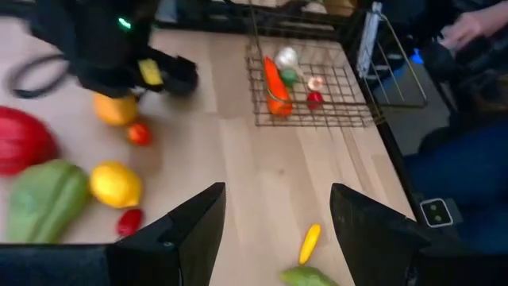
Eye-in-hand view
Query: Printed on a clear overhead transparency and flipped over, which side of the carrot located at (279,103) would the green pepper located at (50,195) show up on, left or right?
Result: right
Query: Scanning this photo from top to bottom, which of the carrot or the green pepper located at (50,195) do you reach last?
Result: the green pepper
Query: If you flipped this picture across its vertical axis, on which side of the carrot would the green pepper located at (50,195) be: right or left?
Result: right
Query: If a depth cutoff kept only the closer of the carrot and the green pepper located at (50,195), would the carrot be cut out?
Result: yes
